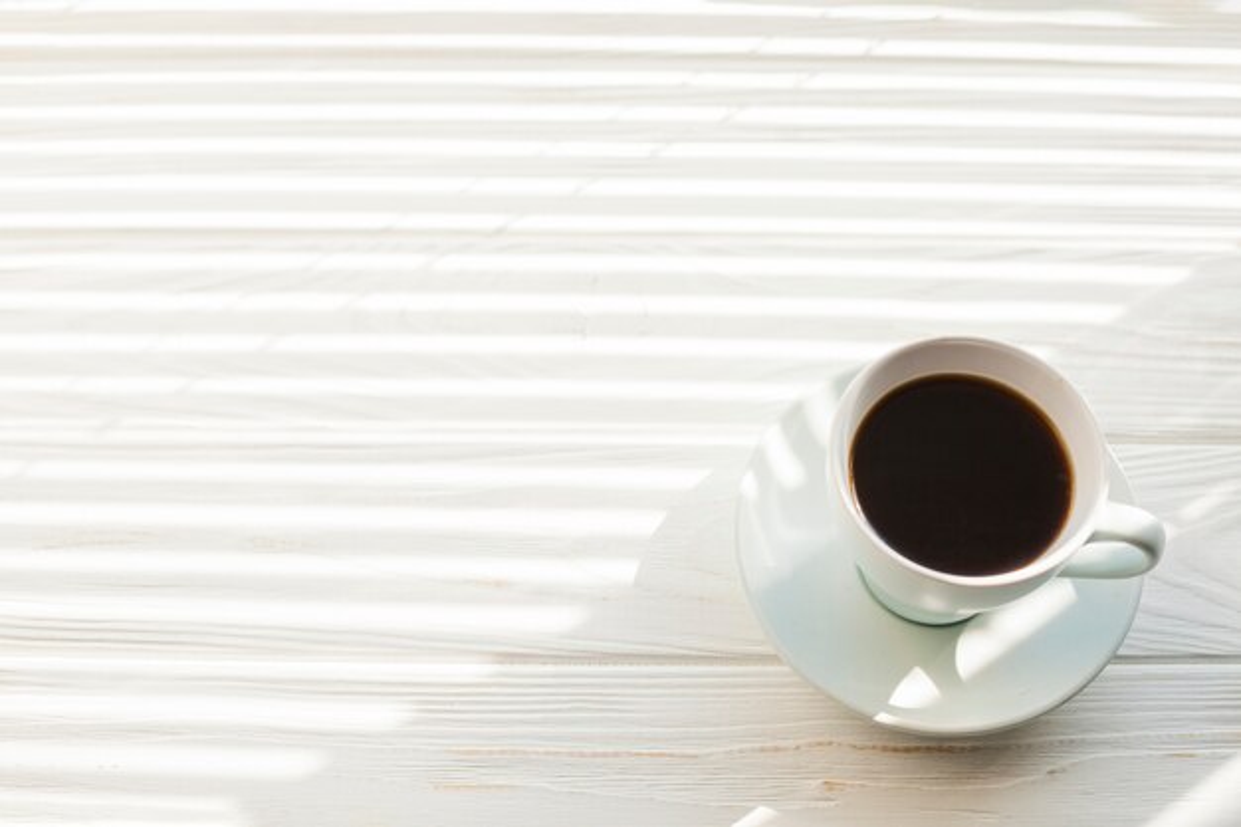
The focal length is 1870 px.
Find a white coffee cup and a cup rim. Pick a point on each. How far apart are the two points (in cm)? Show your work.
White coffee cup: at (1089, 502), depth: about 60.4 cm
Cup rim: at (946, 576), depth: about 59.6 cm
Difference in the image plane: about 5.3 cm
Depth difference = 60.4 - 59.6 = 0.8 cm
Total distance = sqrt(difference in the image plane^2 + depth difference^2) = sqrt(5.3^2 + 0.8^2) = 5.4 cm
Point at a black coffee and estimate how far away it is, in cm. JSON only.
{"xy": [962, 474], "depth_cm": 62.4}
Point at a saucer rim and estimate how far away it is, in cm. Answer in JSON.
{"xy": [904, 726], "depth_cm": 63.3}
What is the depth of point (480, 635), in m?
0.689
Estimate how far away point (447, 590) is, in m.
0.695
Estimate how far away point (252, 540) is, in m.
0.704
